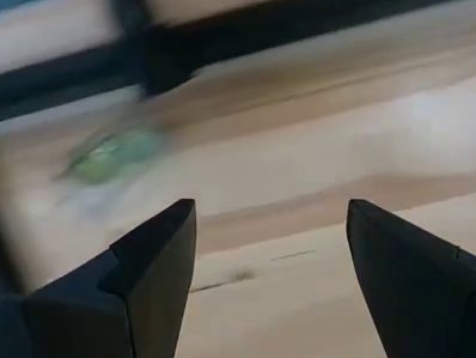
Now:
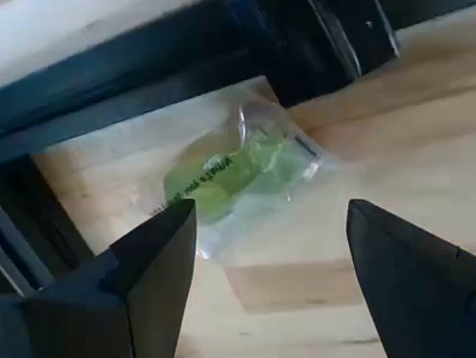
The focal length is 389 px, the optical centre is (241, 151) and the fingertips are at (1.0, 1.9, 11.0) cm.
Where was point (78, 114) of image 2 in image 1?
[5, 106]
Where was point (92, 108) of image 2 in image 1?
[14, 103]
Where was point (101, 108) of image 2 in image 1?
[20, 103]
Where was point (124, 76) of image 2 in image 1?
[35, 87]
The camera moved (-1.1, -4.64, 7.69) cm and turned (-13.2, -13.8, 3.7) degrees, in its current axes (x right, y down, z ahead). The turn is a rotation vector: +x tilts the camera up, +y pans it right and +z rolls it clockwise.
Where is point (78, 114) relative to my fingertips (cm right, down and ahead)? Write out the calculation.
In image 1: (5, 106)
Lens distortion: small
Without the rotation = (5, 106) rotated by (13.2, 13.8, -3.7) degrees = (106, 33)
Shift in y = 33 - 114 = -81 px
Pixels from centre = 33 - 151 = -118 px
Depth = (focal length * move down - pixels from centre * move ahead) / shift = (389 * (-4.64) - (-118) * 7.69) / (-81) = (-1804.96 - (-907.42)) / (-81) = -897.54 / (-81) = 11.1 cm
Right of the camera = (x - centre x) * depth / focal length = (78 - 241) * 11.1 / 389 = -4.7 cm
Down from the camera = (y - centre y) * depth / focal length = (114 - 151) * 11.1 / 389 = -1.1 cm
From the fingertips = (right, down, depth) - fingertips = (-4.7, -1.1, 11.1) - (1.0, 1.9, 11.0) = (-5.7, -3.0, 0.1) cm
Between the fingers? no
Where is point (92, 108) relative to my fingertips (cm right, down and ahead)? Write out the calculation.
In image 1: (14, 103)
Lens distortion: small
Without the rotation = (14, 103) rotated by (13.2, 13.8, -3.7) degrees = (113, 29)
Shift in y = 29 - 108 = -79 px
Pixels from centre = 29 - 151 = -122 px
Depth = (focal length * move down - pixels from centre * move ahead) / shift = (389 * (-4.64) - (-122) * 7.69) / (-79) = (-1804.96 - (-938.18)) / (-79) = -866.78 / (-79) = 11.0 cm
Right of the camera = (x - centre x) * depth / focal length = (92 - 241) * 11.0 / 389 = -4.2 cm
Down from the camera = (y - centre y) * depth / focal length = (108 - 151) * 11.0 / 389 = -1.2 cm
From the fingertips = (right, down, depth) - fingertips = (-4.2, -1.2, 11.0) - (1.0, 1.9, 11.0) = (-5.2, -3.1, 0.0) cm
Between the fingers? no
